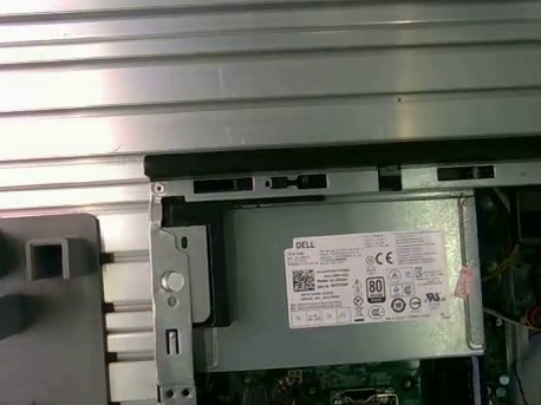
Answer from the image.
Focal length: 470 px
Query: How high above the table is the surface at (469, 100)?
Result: 0 inches
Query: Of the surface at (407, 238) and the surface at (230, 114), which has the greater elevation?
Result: the surface at (407, 238)
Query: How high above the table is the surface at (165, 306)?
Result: 6 inches
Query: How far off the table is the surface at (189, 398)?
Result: 6 inches
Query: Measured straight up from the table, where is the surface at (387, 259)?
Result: 6 inches
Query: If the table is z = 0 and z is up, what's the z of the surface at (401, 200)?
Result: 6 inches
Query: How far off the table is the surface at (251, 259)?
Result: 6 inches
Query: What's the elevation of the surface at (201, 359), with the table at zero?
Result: 6 inches
